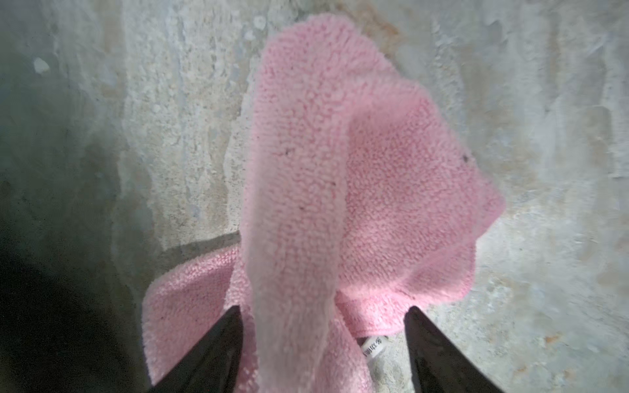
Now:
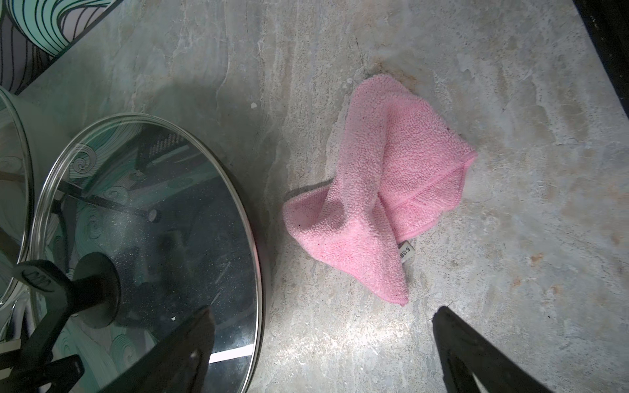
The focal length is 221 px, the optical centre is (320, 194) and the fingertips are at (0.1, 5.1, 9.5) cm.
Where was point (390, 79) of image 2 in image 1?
[352, 33]
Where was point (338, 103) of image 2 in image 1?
[240, 75]
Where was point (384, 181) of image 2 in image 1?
[342, 267]
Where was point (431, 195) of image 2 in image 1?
[426, 283]
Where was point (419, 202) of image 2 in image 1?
[405, 295]
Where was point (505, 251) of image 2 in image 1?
[512, 331]
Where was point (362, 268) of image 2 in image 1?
out of view
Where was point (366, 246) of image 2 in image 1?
out of view
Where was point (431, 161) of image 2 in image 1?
[432, 227]
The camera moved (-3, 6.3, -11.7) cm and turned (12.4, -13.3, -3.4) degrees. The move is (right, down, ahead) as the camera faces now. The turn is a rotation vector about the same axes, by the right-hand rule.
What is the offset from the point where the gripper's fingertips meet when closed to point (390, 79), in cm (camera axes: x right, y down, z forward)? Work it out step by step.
Same point in image 1: (352, 33)
Lens distortion: small
Without the rotation = (352, 33) rotated by (-12.4, 13.3, 3.4) degrees = (408, 93)
Parallax in x = 408 − 390 = 18 px
Pixels from centre = 408 − 320 = 88 px
Depth = (focal length × move right − pixels from centre × move ahead) / parallax = (221 × (-3) − 88 × (-11.7)) / 18 = (-663 − (-1029.6)) / 18 = 366.6 / 18 = 20.4 cm
Right of the camera ≈ 6.5 cm
Down from the camera ≈ -9.9 cm
Offset = (right, down, depth) − fingertips = (6.5, -9.9, 20.4) − (0.1, 5.1, 9.5) = (6.4, -15.0, 10.9) cm
Between the fingers? no
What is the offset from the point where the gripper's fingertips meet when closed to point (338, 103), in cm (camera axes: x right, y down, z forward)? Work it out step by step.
Same point in image 1: (240, 75)
Lens distortion: small
Without the rotation = (240, 75) rotated by (-12.4, 13.3, 3.4) degrees = (304, 133)
Parallax in x = 304 − 338 = -34 px
Pixels from centre = 304 − 320 = -16 px
Depth = (focal length × move right − pixels from centre × move ahead) / parallax = (221 × (-3) − (-16) × (-11.7)) / (-34) = (-663 − 187.2) / (-34) = -850.2 / (-34) = 25.0 cm
Right of the camera ≈ 2.1 cm
Down from the camera ≈ -9.6 cm
Offset = (right, down, depth) − fingertips = (2.1, -9.6, 25.0) − (0.1, 5.1, 9.5) = (2.0, -14.7, 15.5) cm
Between the fingers? no
